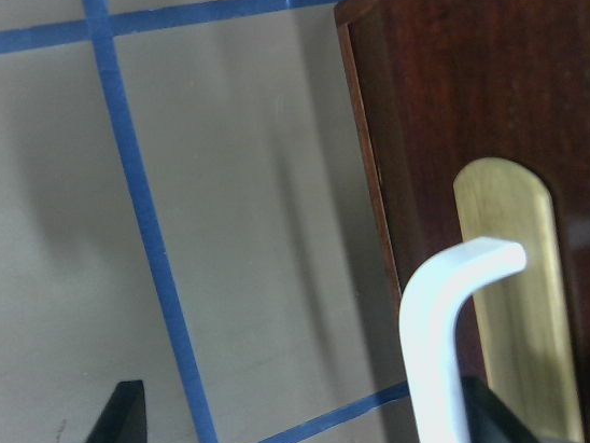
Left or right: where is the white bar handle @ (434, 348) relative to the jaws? Confirmed: right.
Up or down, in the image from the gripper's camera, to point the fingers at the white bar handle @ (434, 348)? It's up.
